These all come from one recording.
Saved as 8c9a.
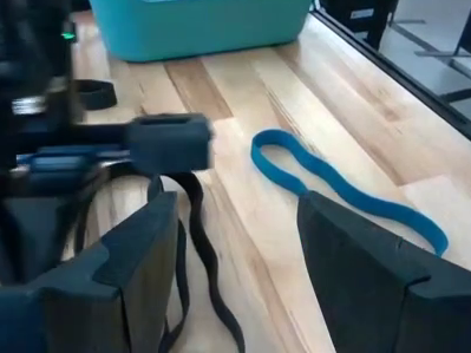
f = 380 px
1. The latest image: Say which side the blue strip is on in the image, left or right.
right
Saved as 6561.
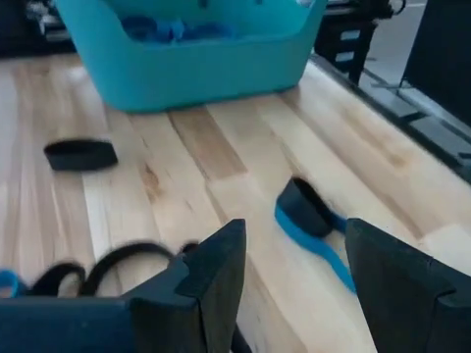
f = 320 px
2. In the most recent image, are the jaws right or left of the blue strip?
left
